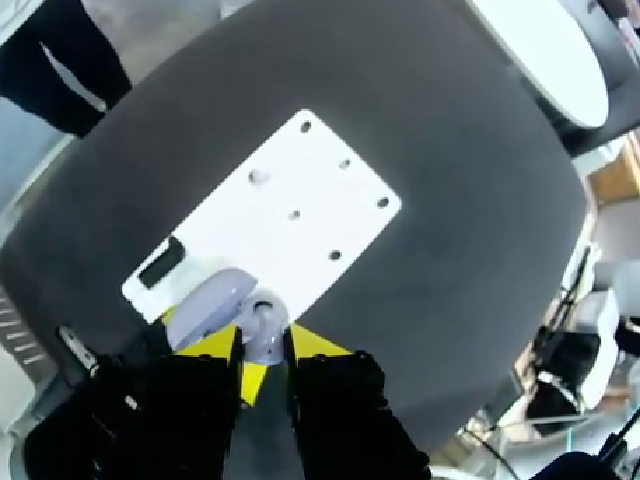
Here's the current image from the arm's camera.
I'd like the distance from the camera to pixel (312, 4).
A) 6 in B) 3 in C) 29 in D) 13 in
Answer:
D
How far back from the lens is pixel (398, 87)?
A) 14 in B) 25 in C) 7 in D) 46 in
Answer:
A
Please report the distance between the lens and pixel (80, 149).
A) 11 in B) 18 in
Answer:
A
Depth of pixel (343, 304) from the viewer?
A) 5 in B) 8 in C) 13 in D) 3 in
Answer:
C
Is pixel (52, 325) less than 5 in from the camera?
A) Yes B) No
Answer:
B
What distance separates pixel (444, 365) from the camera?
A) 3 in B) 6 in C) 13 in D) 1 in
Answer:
C
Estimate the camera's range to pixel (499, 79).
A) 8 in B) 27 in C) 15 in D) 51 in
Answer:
C
